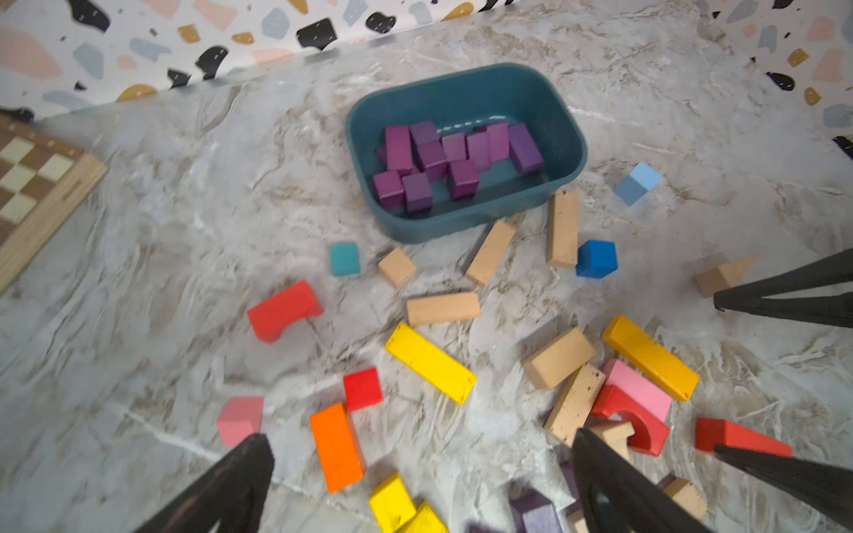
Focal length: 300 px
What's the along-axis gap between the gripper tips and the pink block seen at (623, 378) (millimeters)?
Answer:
About 155 mm.
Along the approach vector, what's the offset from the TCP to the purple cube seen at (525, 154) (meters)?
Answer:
About 0.334 m.
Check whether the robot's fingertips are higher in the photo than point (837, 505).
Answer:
Yes.
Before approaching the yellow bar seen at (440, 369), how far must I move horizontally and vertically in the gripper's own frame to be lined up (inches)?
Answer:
0.7 in right, 4.5 in down.
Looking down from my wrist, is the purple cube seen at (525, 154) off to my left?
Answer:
No.
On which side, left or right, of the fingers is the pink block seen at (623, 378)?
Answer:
Right.
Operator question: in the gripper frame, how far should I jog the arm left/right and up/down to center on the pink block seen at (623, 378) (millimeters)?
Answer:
196 mm right, 128 mm down.
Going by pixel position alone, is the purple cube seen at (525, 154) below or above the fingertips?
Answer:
Above.
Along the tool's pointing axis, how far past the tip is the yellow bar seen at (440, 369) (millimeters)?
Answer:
About 153 mm.
